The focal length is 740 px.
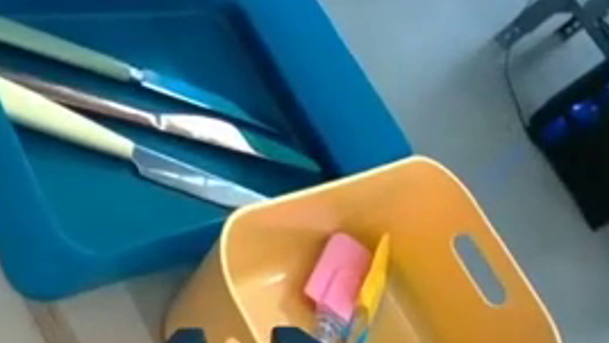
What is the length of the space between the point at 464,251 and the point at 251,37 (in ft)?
0.69

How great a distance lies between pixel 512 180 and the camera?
8.423ft

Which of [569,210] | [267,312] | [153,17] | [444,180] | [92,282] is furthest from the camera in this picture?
[569,210]

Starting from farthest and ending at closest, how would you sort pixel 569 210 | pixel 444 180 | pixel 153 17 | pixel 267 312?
pixel 569 210, pixel 153 17, pixel 444 180, pixel 267 312

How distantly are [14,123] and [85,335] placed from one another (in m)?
0.12

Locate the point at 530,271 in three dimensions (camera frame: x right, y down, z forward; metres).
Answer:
(0.664, 0.304, 2.329)

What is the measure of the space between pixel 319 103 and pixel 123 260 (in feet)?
0.75

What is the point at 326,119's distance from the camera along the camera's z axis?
0.50m

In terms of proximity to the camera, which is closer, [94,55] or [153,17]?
[94,55]

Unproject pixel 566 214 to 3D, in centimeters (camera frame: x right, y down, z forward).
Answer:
(87.0, 15.3, 266.5)

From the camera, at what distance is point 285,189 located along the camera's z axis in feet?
1.54

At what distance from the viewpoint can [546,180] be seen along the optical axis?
2709 millimetres

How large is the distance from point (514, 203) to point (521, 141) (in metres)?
0.34

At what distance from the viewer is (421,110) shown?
8.062ft

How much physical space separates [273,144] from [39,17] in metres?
0.16

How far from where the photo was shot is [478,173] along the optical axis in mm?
2463

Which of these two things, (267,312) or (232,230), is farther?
(267,312)

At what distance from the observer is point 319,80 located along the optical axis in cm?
49.9

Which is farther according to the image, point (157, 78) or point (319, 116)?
point (319, 116)

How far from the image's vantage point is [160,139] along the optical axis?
42.8 cm

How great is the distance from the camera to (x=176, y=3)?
0.50m

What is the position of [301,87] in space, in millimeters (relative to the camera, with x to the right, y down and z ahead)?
(-4, -55, 508)

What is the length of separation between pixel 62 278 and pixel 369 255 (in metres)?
0.21
